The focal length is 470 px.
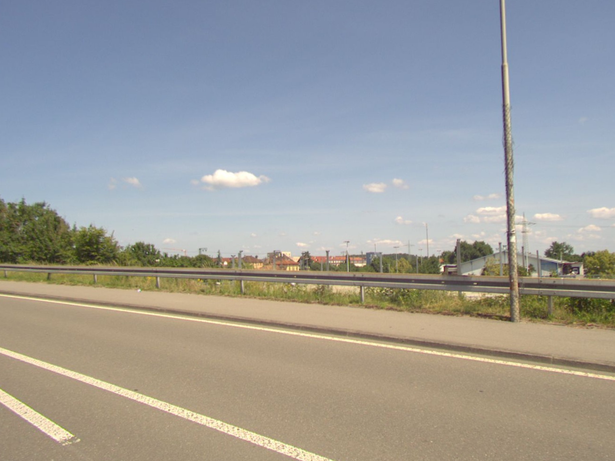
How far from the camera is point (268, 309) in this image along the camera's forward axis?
1069 centimetres

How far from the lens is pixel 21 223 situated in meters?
31.6

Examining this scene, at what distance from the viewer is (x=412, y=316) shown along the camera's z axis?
9.13 meters

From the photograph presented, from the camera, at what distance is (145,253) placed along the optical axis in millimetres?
80981

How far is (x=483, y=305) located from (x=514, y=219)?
200 cm

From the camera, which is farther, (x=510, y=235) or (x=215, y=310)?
(x=215, y=310)

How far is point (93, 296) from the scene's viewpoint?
15.0 meters

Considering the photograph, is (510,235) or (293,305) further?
(293,305)

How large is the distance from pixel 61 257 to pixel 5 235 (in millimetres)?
8228

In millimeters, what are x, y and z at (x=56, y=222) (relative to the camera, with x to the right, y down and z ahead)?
(-14840, -463, 28390)

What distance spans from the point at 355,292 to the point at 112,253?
51.0ft

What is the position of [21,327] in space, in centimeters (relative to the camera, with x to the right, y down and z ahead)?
(-557, 184, 937)

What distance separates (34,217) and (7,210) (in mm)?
1582

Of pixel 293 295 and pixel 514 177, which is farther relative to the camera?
pixel 293 295

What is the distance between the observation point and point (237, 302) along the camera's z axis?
12.1m

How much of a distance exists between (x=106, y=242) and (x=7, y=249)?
60.0ft

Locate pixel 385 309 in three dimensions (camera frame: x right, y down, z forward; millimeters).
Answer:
(1654, 1625, 9776)

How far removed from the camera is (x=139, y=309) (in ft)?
36.7

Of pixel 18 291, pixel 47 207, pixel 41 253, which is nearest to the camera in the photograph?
pixel 18 291

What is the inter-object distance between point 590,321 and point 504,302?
5.84 ft

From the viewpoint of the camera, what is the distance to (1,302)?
14.6 meters

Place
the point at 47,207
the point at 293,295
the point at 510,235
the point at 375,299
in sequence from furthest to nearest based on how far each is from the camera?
the point at 47,207 > the point at 293,295 > the point at 375,299 > the point at 510,235

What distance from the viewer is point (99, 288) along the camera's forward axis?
58.2 ft
